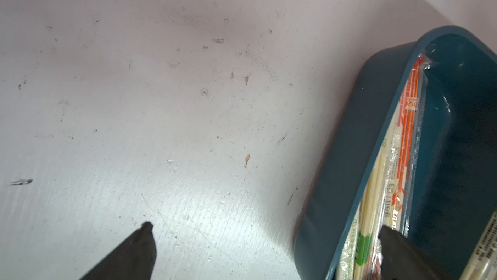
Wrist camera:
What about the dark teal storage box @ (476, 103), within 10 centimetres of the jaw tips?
No.

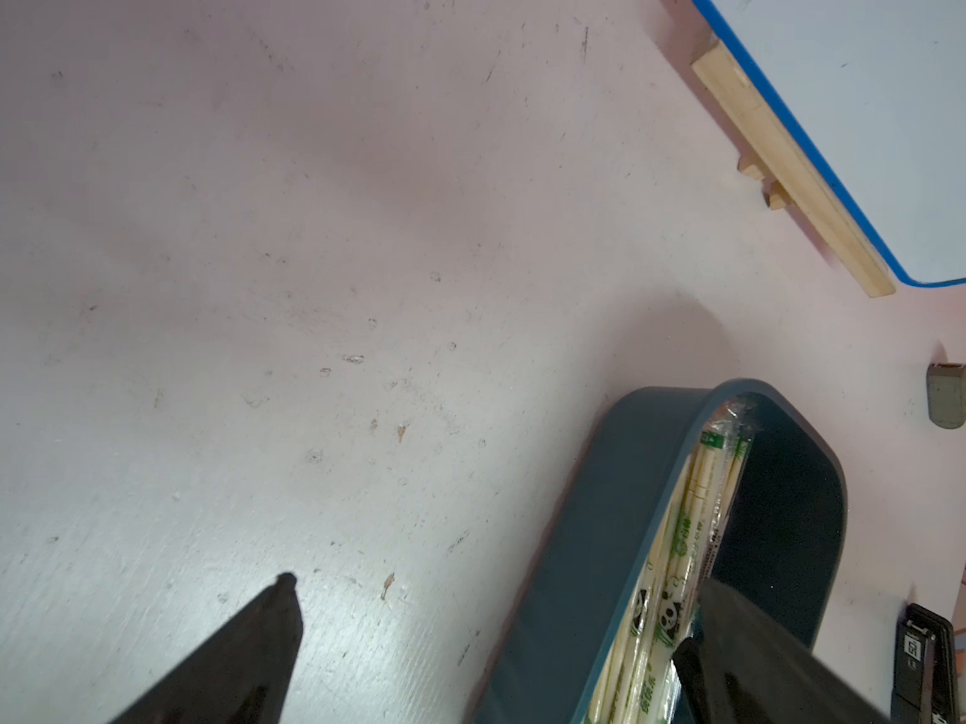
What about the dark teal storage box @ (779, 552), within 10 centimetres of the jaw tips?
No.

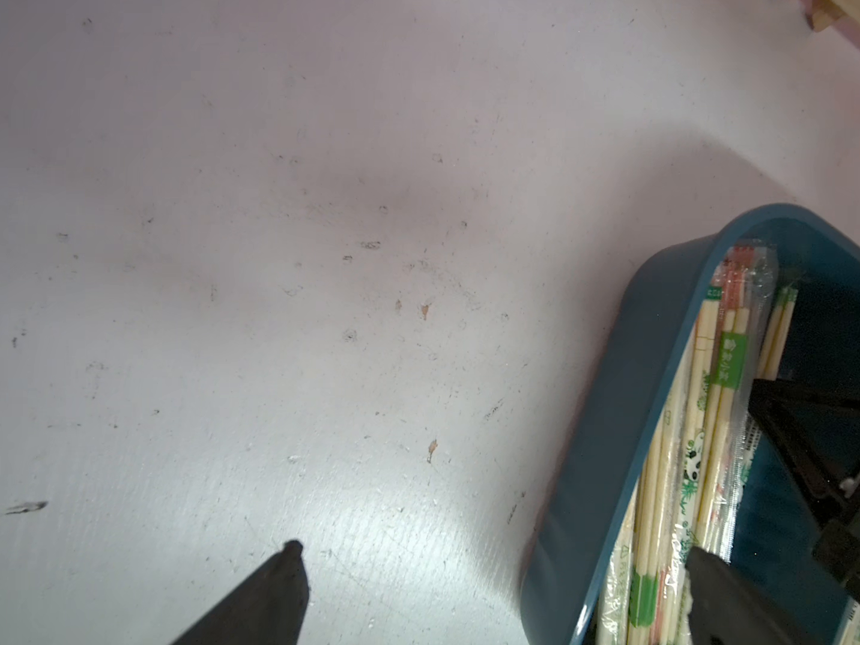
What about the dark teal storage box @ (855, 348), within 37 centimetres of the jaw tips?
Yes.

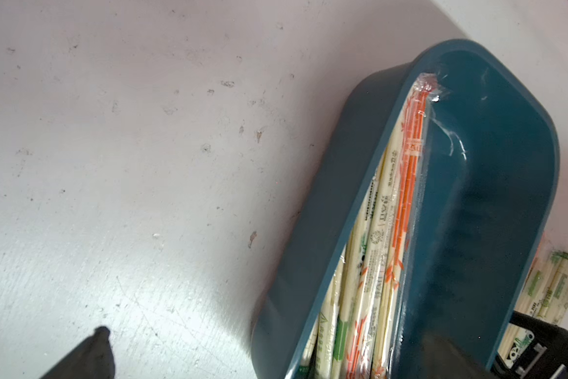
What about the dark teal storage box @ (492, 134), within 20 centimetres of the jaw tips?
No.

